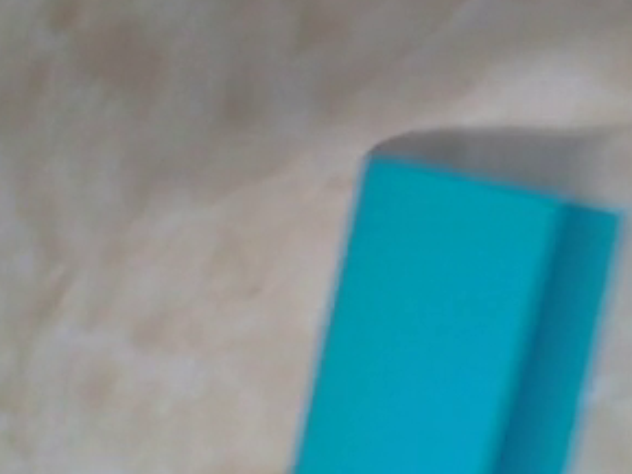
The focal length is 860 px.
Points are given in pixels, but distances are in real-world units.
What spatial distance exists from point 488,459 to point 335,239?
4.29 inches

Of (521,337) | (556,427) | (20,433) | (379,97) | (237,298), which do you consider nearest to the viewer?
(521,337)

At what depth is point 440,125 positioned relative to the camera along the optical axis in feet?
0.898

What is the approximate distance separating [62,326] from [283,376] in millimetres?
150

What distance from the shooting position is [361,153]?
0.973 feet

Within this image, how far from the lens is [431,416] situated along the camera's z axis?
23.4cm

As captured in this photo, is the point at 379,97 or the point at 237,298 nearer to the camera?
the point at 379,97

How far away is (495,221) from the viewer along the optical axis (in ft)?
0.735

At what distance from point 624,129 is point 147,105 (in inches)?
8.83

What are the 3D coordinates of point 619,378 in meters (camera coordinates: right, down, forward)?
(0.082, 0.039, 0.228)

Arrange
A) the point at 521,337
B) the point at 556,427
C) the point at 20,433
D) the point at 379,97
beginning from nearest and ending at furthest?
the point at 521,337
the point at 556,427
the point at 379,97
the point at 20,433

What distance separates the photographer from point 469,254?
0.230 m

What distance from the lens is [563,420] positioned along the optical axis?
0.782 feet

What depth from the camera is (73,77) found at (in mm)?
429

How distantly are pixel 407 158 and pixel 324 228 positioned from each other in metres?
0.043

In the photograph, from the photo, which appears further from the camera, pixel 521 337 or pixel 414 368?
pixel 414 368

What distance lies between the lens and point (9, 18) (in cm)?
47.8

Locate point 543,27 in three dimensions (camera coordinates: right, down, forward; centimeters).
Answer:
(6.8, -6.3, 24.9)

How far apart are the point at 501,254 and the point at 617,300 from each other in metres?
0.037

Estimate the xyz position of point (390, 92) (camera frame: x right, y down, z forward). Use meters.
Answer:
(0.025, -0.049, 0.289)

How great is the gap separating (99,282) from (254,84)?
0.417ft

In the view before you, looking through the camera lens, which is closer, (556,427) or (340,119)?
(556,427)

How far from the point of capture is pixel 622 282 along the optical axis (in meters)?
0.228
